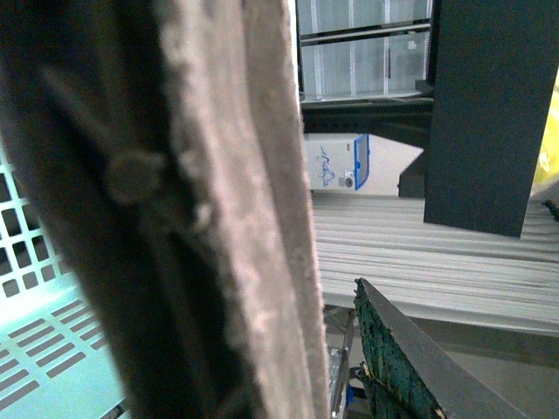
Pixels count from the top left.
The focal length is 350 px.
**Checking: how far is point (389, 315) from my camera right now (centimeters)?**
8.1 cm or so.

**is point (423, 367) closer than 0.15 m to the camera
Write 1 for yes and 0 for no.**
1

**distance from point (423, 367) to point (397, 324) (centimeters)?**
Estimated: 1.2 cm.

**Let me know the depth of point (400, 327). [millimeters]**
Estimated at 76 mm.

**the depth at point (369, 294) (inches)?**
The camera is 3.5 in from point (369, 294).

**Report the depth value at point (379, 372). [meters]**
Around 0.083 m.

